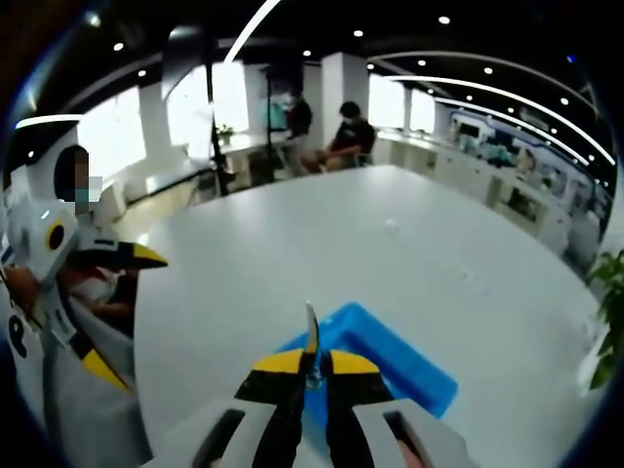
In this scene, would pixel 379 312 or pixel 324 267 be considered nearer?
pixel 379 312

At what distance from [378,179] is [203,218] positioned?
0.678m

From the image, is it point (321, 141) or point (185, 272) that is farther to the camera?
point (321, 141)

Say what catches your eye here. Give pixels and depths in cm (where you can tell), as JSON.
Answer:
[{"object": "container", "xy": [414, 378], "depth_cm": 18.5}, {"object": "tweezers", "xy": [310, 339]}]

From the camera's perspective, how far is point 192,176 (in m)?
0.611

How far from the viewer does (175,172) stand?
66.6 cm

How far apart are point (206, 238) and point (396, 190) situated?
2.114ft

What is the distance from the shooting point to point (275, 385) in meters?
0.065

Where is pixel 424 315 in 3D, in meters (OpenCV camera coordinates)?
(0.173, 0.105, 0.281)

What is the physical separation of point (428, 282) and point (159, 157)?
4100mm

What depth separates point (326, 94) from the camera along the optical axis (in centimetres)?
275.5

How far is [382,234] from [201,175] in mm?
637

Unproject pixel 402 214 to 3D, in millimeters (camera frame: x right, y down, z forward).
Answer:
(249, -96, 546)

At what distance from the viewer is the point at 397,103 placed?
11.889ft

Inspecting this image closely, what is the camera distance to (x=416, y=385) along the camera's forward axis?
183 mm

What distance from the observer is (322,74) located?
2.577 metres

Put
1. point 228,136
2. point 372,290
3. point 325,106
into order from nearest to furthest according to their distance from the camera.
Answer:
1. point 372,290
2. point 228,136
3. point 325,106

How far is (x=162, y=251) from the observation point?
421 millimetres
